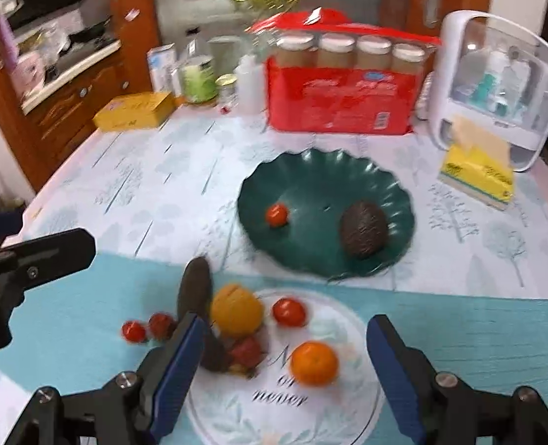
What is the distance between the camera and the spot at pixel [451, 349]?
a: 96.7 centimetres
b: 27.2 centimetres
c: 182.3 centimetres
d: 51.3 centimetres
b
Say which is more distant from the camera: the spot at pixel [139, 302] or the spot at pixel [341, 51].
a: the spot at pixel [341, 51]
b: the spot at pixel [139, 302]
a
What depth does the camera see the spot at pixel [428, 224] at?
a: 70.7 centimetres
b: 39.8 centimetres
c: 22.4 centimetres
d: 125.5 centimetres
b
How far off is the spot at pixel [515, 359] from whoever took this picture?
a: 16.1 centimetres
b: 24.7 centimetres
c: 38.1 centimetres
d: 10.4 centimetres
b
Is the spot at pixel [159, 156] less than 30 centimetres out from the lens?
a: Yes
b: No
b
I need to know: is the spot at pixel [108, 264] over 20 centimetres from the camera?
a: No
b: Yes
b
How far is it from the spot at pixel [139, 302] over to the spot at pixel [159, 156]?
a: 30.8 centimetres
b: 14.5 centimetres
a
